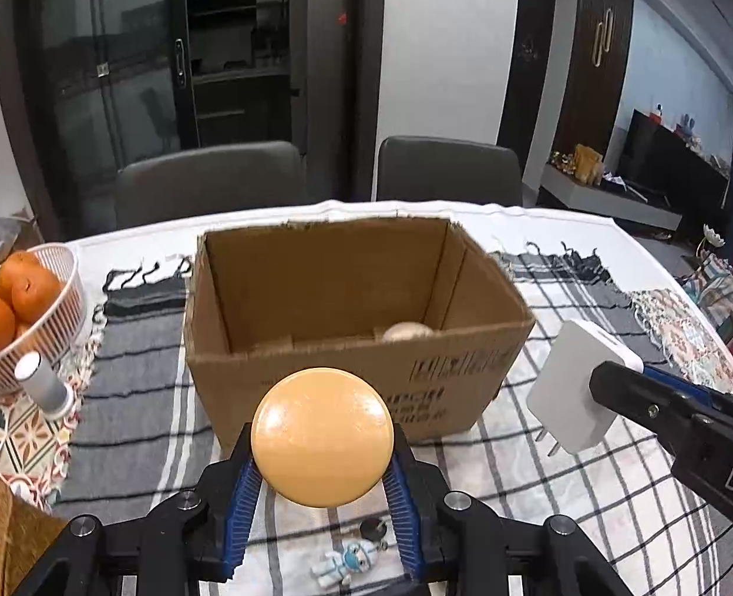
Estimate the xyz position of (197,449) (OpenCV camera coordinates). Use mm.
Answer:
(-152, 136, 281)

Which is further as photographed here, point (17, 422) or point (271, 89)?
point (271, 89)

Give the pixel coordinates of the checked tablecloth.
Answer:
(530, 507)

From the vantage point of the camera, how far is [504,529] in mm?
67

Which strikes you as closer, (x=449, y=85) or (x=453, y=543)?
(x=453, y=543)

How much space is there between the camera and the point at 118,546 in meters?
0.051

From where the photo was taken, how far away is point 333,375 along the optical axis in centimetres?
9.8

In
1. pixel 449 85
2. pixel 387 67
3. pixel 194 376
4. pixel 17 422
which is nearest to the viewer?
pixel 194 376

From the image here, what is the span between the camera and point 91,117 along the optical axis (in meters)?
1.045

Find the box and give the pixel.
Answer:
(355, 354)

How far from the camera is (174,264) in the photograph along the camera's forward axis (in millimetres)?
489

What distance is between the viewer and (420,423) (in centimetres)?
28.2

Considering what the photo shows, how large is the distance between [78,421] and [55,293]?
0.158 m

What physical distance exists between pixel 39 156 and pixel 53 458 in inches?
62.90

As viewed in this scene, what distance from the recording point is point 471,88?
132.7 cm

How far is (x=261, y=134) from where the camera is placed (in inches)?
117.31

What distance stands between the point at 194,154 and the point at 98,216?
3.972 feet

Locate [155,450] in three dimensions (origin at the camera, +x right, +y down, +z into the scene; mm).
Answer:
(-194, 138, 271)

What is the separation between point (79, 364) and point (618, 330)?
76.6 cm

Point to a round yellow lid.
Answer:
(322, 437)
